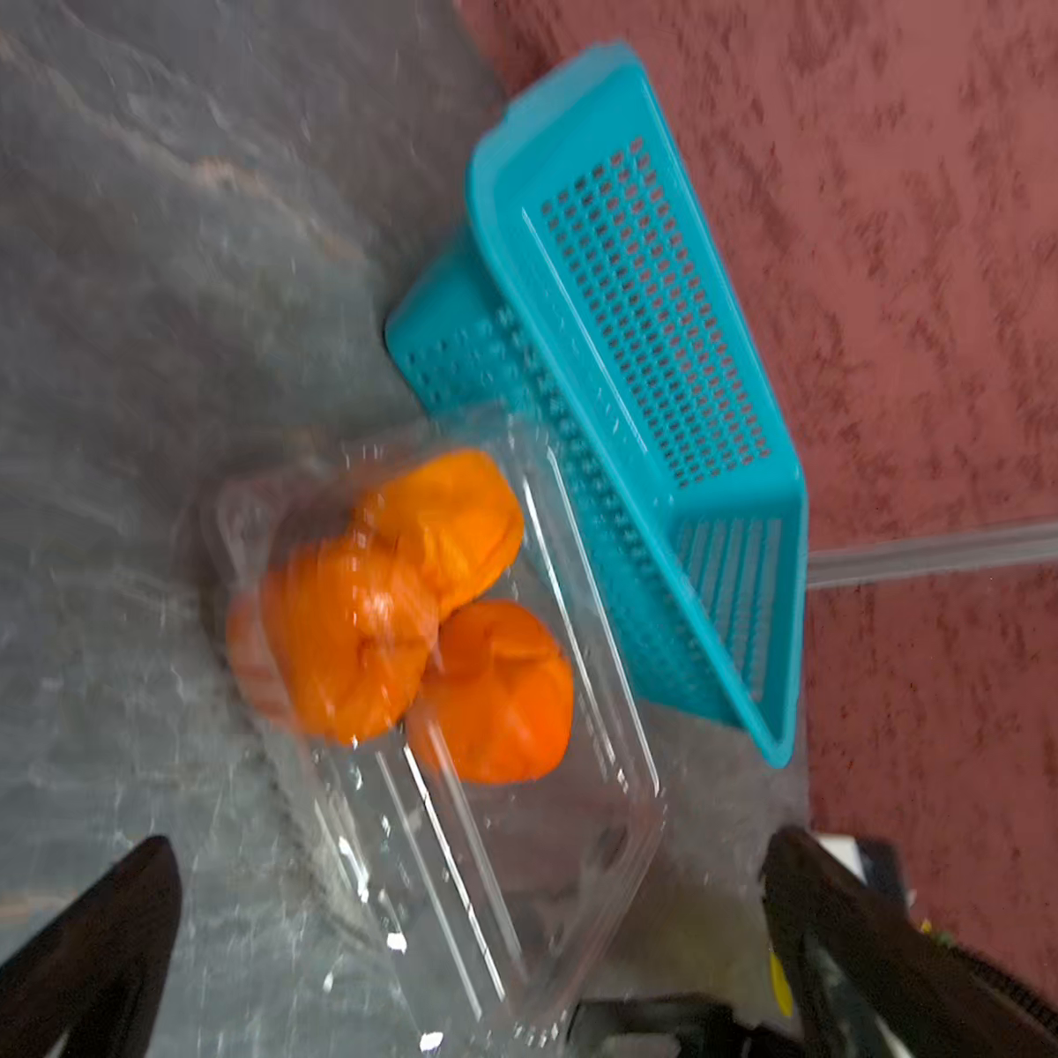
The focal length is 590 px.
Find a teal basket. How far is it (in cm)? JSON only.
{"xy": [570, 314], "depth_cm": 45.3}
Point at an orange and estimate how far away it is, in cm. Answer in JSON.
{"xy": [500, 677], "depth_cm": 23.9}
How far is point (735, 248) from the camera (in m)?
0.538
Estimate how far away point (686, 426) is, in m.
0.503
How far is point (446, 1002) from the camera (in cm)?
27.0
